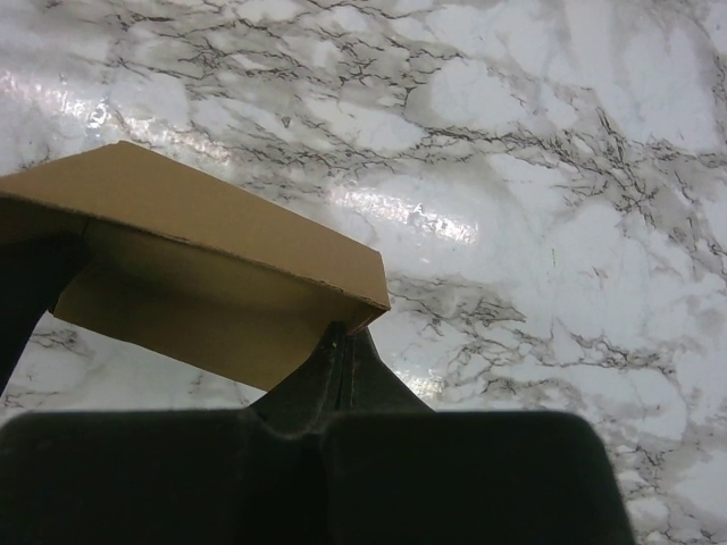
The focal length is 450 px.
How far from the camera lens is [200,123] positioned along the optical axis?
255 millimetres

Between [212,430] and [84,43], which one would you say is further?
[84,43]

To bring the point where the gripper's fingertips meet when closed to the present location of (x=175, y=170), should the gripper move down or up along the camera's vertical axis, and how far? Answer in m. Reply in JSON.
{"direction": "up", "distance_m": 0.057}

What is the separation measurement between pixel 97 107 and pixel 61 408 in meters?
0.175

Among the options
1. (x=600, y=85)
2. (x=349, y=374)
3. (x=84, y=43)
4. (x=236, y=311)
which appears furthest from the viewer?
(x=600, y=85)

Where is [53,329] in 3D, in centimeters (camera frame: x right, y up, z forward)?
(-18.0, -3.2, 25.4)

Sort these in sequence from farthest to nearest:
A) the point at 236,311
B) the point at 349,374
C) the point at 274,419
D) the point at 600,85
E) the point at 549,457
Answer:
the point at 600,85 > the point at 236,311 > the point at 349,374 > the point at 274,419 > the point at 549,457

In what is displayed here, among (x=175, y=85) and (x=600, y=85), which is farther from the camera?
(x=600, y=85)

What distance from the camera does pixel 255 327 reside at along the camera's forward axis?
0.170 m

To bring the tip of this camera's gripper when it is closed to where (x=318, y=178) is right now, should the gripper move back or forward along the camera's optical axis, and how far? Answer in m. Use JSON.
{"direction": "forward", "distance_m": 0.124}

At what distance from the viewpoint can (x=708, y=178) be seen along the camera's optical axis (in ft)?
1.092

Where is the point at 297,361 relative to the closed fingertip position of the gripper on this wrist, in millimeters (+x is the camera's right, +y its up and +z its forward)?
(-21, -14, 23)

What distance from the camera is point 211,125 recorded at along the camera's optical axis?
257mm

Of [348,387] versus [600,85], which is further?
[600,85]

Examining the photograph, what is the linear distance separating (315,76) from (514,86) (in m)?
0.131

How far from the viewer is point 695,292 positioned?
0.344 meters

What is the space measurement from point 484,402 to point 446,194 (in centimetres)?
14.9

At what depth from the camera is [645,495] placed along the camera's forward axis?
1.181 feet

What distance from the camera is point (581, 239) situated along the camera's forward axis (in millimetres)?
316

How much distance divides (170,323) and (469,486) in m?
0.160

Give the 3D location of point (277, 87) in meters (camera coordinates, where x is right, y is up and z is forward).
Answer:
(-0.052, 0.110, 0.262)

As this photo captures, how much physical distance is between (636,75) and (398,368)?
0.264 meters

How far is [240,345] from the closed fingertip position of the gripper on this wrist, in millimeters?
48

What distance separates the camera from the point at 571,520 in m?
0.029

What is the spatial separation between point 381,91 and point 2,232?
0.690ft

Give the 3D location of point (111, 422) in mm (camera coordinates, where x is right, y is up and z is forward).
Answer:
(-20, -11, 34)

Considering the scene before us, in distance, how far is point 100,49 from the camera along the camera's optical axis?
240 mm
